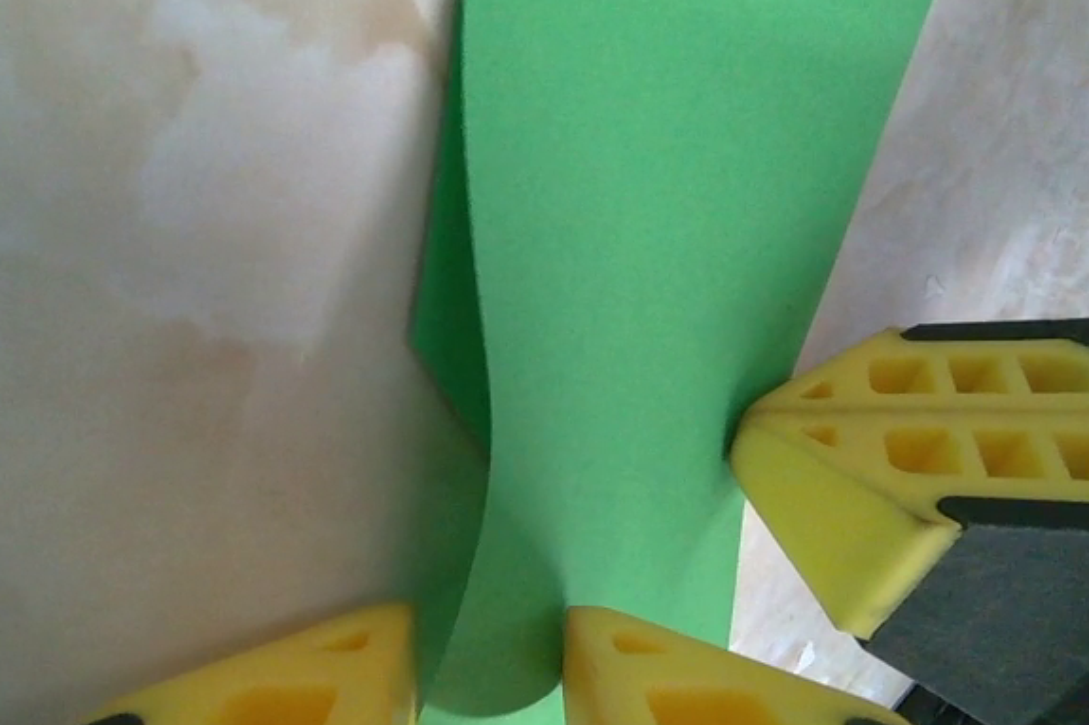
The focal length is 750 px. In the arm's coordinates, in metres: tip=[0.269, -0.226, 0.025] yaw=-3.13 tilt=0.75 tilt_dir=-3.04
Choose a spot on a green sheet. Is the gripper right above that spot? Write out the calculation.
Green sheet: pixel (680, 78)
Spot straight below the gripper: (435, 598)
Gap right in the picture: about 0.043 m
Gap up in the picture: about 0.066 m
Picture right, in the arm's axes = (cos(yaw), sin(yaw)) = (cos(-3.13), sin(-3.13)) = (-1.000, -0.012)
Picture up, in the arm's axes = (-sin(yaw), cos(yaw)) = (0.012, -1.000)
Move = gap right * picture right + gap up * picture up = 0.043 * (-1.000, -0.012) + 0.066 * (0.012, -1.000) = (-0.042, -0.067) m
Goal = tip + move = (0.269, -0.226) + (-0.042, -0.067) = (0.227, -0.293) m
Distance to move = sqrt((-0.042)^2 + (-0.067)^2) = 0.079 m
Lined up (within 0.02 m)? 0.079 >= 0.02, so no
